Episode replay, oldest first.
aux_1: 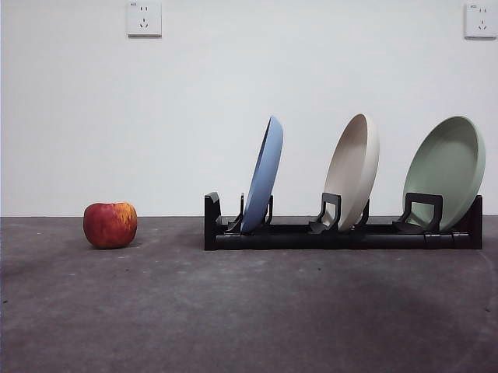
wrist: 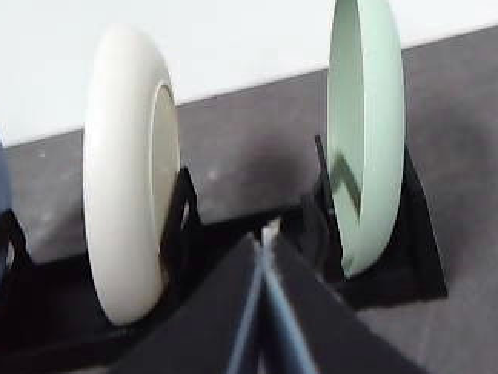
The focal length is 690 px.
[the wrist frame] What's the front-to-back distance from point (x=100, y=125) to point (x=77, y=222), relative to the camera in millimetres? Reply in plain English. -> Behind point (x=100, y=125), at a greater camera distance, sits point (x=77, y=222), by 278 millimetres.
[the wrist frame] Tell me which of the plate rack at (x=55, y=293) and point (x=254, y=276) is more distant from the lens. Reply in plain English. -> Of the plate rack at (x=55, y=293) and point (x=254, y=276), the more remote from the camera is the plate rack at (x=55, y=293).
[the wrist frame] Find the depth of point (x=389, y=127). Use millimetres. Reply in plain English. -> The distance between the camera and point (x=389, y=127) comes out to 367 millimetres.
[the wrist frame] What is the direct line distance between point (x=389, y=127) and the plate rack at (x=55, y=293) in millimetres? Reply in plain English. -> The plate rack at (x=55, y=293) lies at a distance from point (x=389, y=127) of about 325 millimetres.
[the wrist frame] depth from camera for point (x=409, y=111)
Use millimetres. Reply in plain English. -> In camera coordinates, point (x=409, y=111) has a depth of 661 millimetres.
